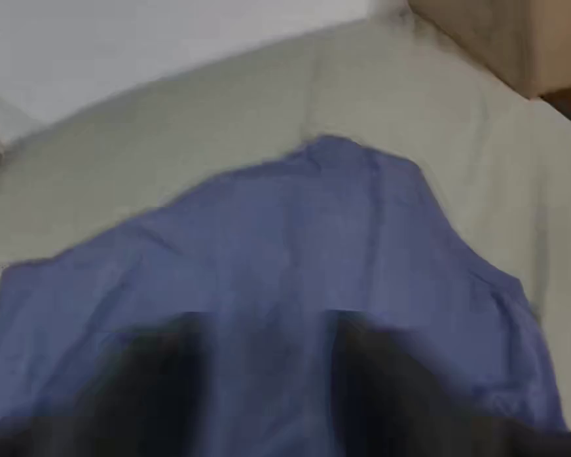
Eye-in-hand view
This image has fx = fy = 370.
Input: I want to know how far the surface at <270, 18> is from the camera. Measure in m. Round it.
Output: Approximately 0.93 m.
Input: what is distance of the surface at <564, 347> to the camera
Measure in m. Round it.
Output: Around 0.27 m.
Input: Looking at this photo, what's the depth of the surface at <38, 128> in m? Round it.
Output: It's 1.11 m away.
